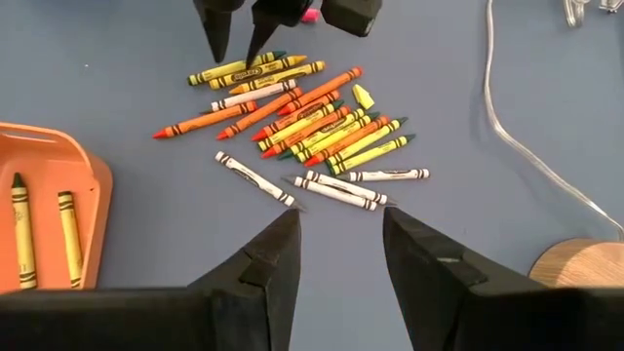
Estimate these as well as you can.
1. Moving left or right — which one takes the gripper toward the yellow crayon located at (x=65, y=199)?
left
2. Image-frame direction for moving the orange tray located at (x=42, y=154) into line with the gripper: left or right?
right
